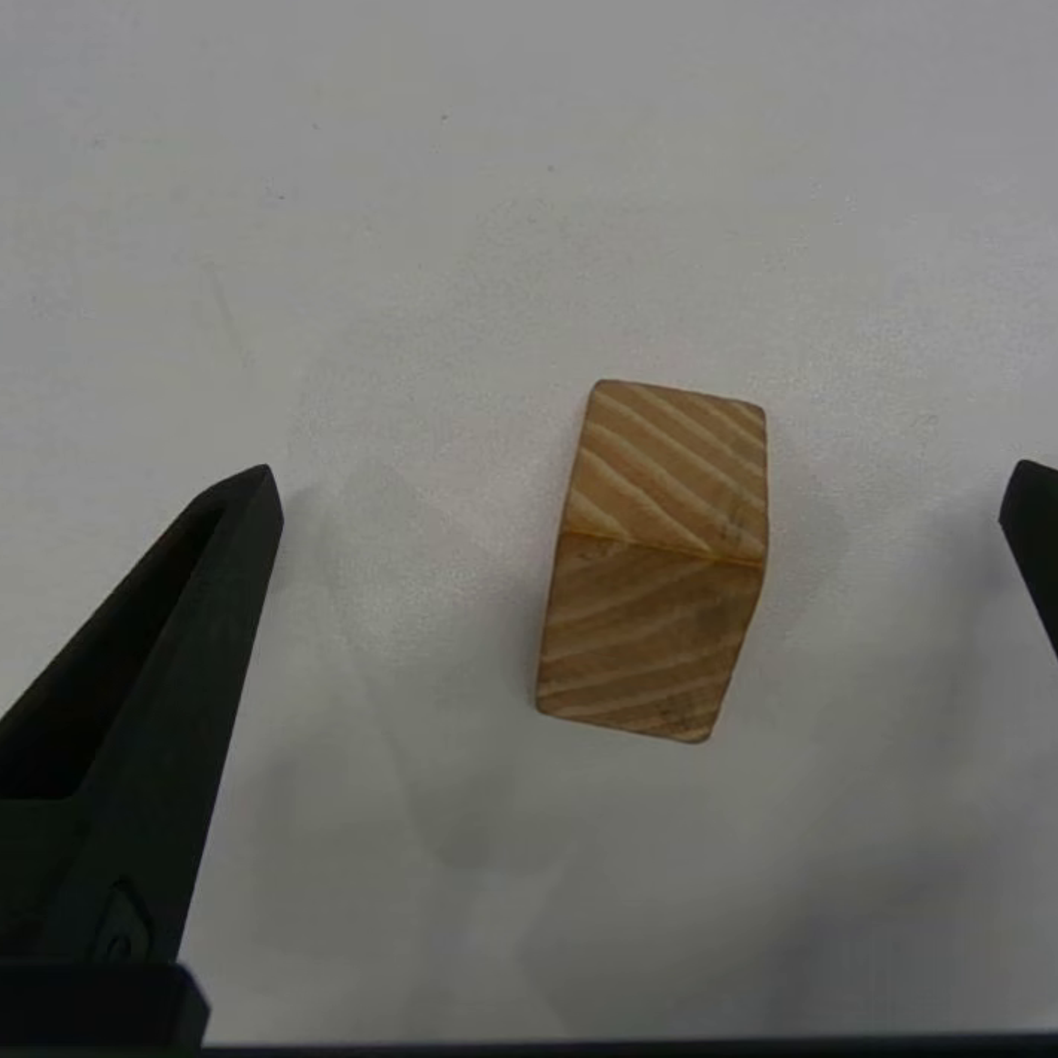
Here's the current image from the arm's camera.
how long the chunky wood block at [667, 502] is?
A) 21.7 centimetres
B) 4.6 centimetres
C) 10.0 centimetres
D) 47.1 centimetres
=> B)
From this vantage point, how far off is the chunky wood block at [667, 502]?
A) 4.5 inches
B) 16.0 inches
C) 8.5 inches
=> A)
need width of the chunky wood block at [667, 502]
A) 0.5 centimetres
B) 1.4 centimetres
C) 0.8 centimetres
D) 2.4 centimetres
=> D)
